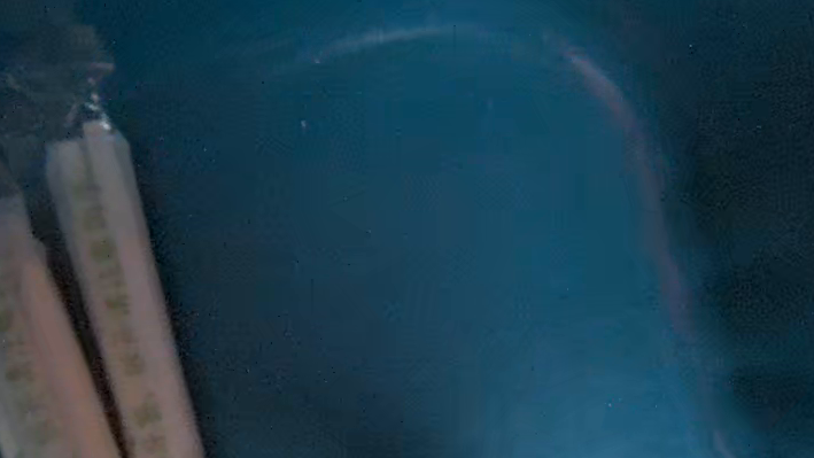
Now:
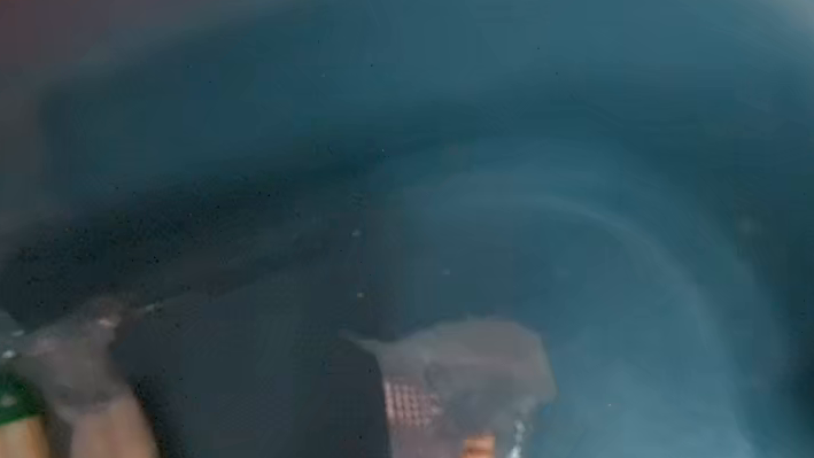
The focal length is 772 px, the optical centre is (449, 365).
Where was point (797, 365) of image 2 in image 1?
[689, 182]
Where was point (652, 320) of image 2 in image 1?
[572, 149]
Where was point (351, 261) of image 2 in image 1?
[320, 91]
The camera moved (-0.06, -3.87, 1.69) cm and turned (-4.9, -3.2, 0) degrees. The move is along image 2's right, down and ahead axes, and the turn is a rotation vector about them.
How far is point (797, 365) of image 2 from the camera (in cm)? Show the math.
Match in image 1: (689, 182)
Lens distortion: small, but non-square pixels can throw off triangulation
Estimated depth ≈ 10.5 cm
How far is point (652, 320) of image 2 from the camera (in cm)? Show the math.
Match in image 1: (572, 149)
Lens distortion: small, but non-square pixels can throw off triangulation
Estimated depth ≈ 10.7 cm
